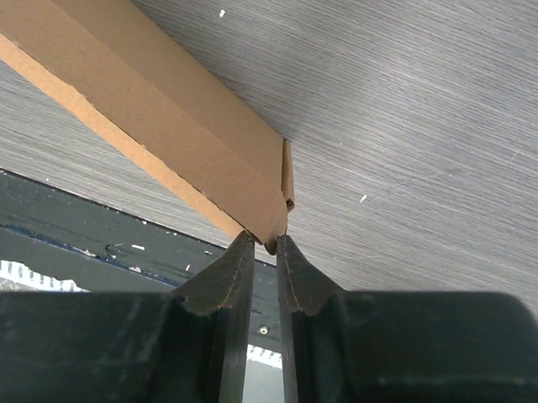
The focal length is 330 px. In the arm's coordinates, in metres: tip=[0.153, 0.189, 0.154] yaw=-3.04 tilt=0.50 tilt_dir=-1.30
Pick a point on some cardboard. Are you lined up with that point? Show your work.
Cardboard: pixel (96, 54)
Where the gripper would land: (264, 240)
Error right in the picture: about -0.078 m
Error up in the picture: about 0.078 m
Picture right, in the arm's axes = (cos(yaw), sin(yaw)) = (cos(-3.04), sin(-3.04)) = (-0.995, -0.101)
Picture up, in the arm's axes = (-sin(yaw), cos(yaw)) = (0.101, -0.995)
Move = error right * picture right + error up * picture up = -0.078 * (-0.995, -0.101) + 0.078 * (0.101, -0.995) = (0.085, -0.070) m
New position = tip + move = (0.153, 0.189) + (0.085, -0.070) = (0.238, 0.119) m
Length of the move = sqrt(0.085^2 + (-0.070)^2) = 0.110 m
Lined up (within 0.02 m)? 0.110 >= 0.02, so no
